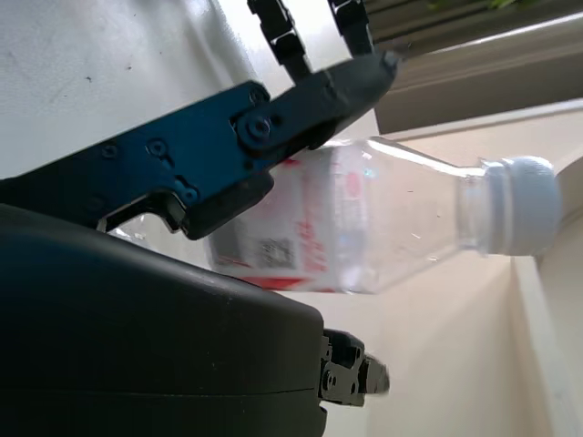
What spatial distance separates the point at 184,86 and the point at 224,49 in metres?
0.06

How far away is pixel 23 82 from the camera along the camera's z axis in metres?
0.13

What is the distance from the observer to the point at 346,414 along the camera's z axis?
484mm

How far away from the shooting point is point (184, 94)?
0.21 metres

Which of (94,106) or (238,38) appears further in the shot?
(238,38)

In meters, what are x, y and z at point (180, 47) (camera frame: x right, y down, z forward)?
(-0.070, -0.101, 0.209)

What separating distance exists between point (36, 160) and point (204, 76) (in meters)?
0.12

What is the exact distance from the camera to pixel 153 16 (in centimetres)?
19.1

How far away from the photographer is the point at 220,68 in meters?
0.24

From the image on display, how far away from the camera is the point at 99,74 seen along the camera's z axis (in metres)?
0.16

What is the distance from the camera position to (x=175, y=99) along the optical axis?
0.20 meters

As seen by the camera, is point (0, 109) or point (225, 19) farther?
point (225, 19)

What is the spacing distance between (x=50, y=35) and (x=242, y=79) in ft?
0.47

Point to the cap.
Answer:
(520, 204)

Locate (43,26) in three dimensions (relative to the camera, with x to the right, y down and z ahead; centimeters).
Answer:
(-10.0, -7.6, 13.9)

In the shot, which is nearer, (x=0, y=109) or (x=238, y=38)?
(x=0, y=109)

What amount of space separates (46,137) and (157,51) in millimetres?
83

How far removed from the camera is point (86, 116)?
154 mm
